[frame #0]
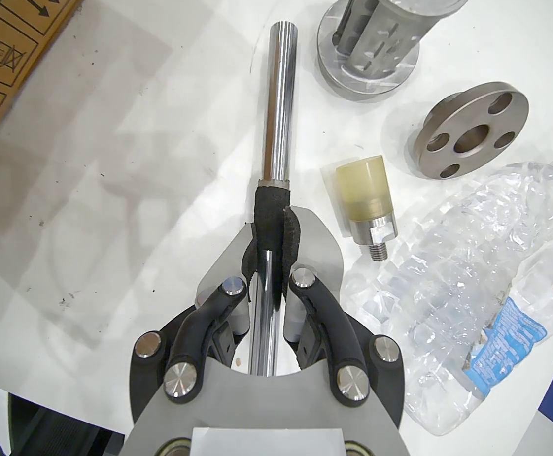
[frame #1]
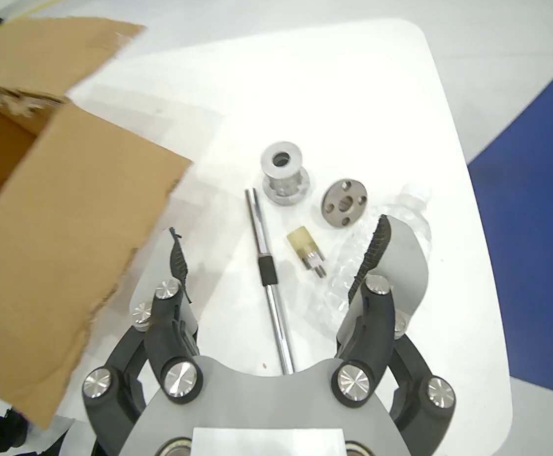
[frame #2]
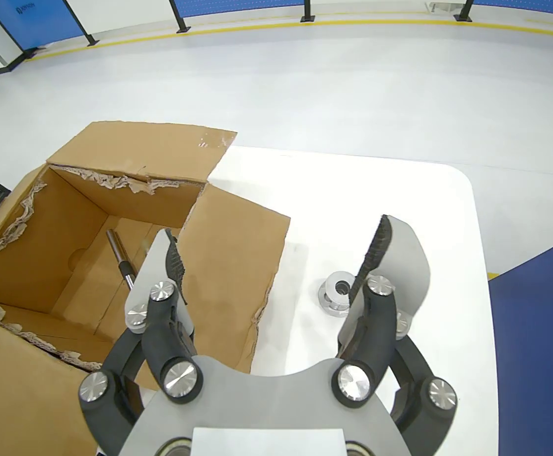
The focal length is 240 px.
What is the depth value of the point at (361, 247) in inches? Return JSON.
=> {"value_in": 15.9}
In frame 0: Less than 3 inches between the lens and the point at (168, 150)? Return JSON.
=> {"value": false}
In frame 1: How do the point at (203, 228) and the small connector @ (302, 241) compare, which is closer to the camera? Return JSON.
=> {"value": "small connector @ (302, 241)"}
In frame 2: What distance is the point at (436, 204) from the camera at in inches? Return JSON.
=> {"value_in": 16.6}
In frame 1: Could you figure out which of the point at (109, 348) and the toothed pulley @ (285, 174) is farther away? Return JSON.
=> {"value": "point at (109, 348)"}
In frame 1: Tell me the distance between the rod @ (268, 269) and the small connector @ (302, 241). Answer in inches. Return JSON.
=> {"value_in": 1.9}
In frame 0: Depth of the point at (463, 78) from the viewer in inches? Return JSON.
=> {"value_in": 5.9}
